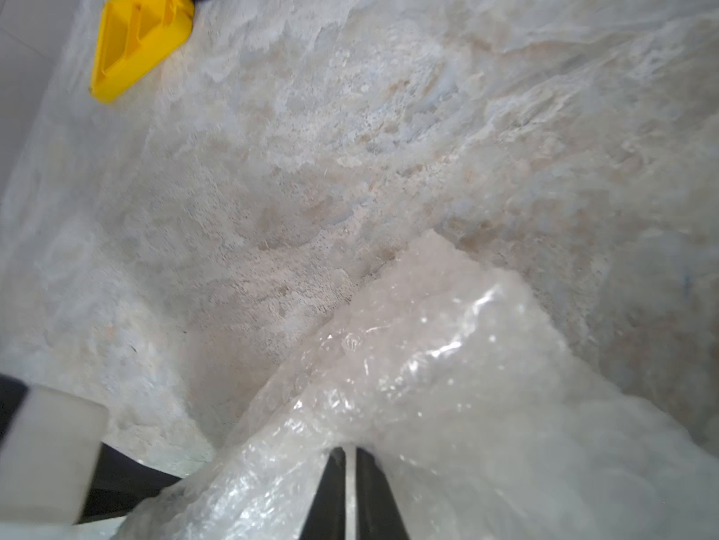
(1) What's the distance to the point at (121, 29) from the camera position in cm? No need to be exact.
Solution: 31 cm
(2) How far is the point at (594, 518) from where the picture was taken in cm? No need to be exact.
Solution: 12 cm
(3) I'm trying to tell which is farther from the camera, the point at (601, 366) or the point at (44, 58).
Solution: the point at (44, 58)
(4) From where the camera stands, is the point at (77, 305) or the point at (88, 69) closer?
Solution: the point at (77, 305)
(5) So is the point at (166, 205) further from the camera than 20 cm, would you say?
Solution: yes
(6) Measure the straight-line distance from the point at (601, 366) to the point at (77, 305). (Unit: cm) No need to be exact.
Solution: 41 cm
